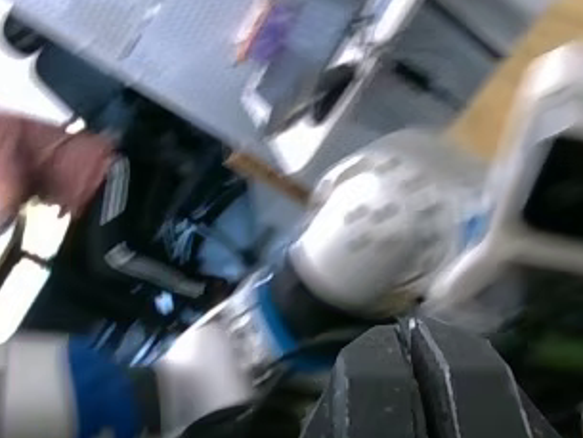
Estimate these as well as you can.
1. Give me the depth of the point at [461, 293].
I'd say 210 millimeters.
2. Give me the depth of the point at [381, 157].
I'd say 326 millimeters.
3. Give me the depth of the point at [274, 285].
I'd say 350 millimeters.
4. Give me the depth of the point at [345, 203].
I'd say 323 millimeters.
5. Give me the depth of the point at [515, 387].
I'd say 74 millimeters.
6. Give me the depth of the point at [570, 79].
I'd say 173 millimeters.
